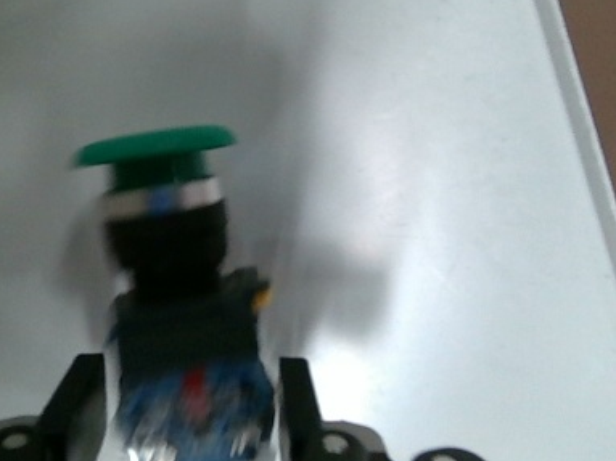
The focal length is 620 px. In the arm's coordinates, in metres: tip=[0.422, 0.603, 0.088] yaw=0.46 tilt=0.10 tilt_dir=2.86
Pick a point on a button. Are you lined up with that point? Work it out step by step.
Button: pixel (171, 262)
Going straight down, the gripper lands at: (194, 392)
Error right in the picture ≈ -0.004 m
Error up in the picture ≈ 0.038 m
Picture right, in the arm's axes = (cos(yaw), sin(yaw)) = (cos(0.46), sin(0.46)) = (0.896, 0.444)
Picture up, in the arm's axes = (-sin(yaw), cos(yaw)) = (-0.444, 0.896)
Move = error right × picture right + error up × picture up = -0.004 × (0.896, 0.444) + 0.038 × (-0.444, 0.896) = (-0.020, 0.032) m
New position = tip + move = (0.422, 0.603) + (-0.020, 0.032) = (0.402, 0.635) m
Length of the move = √((-0.020)² + 0.032²) = 0.038 m
Lined up (within 0.02 m)? 0.038 ≥ 0.02, so no
